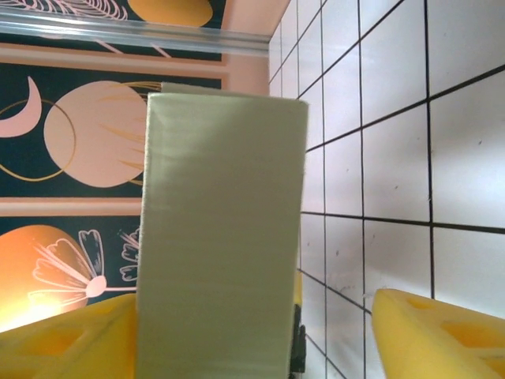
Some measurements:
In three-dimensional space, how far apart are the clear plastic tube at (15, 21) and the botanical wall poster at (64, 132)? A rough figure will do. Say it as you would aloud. Twenty-six centimetres
